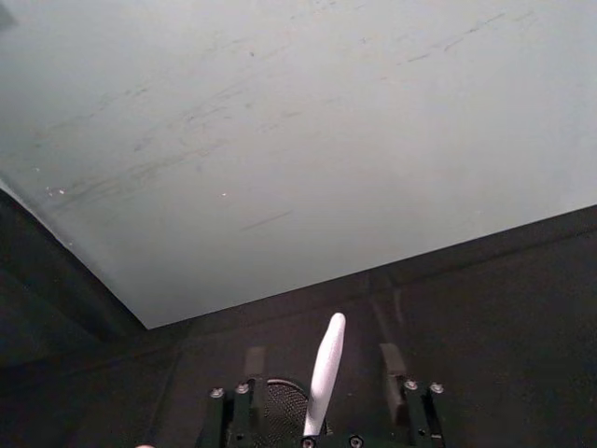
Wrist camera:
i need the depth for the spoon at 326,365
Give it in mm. ~160 mm
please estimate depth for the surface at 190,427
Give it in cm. ~37.3 cm
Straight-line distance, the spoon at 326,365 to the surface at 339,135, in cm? ~54.9 cm
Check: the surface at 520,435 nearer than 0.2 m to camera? no
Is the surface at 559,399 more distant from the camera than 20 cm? yes
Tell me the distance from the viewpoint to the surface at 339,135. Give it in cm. ~65.9 cm
